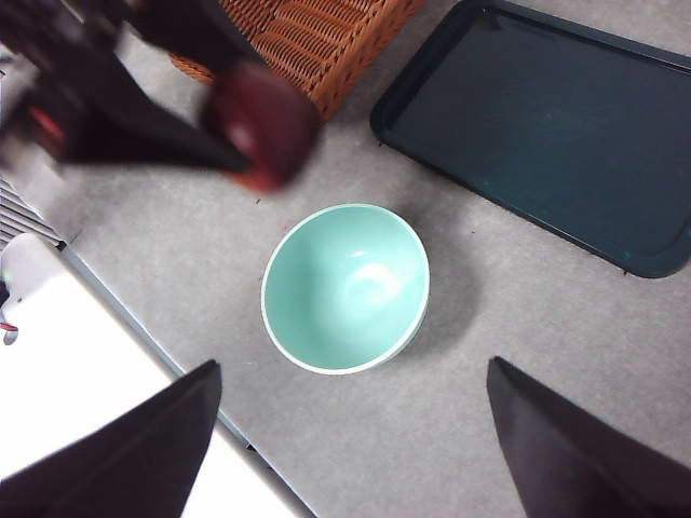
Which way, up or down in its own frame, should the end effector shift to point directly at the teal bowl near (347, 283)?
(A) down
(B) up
(A)

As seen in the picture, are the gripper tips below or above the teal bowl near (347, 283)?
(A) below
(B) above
(A)

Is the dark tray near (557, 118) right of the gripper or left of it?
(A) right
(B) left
(A)

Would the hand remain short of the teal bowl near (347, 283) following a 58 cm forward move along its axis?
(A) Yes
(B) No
(B)

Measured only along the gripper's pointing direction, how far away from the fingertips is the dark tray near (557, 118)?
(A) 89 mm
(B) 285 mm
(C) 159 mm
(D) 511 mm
(B)

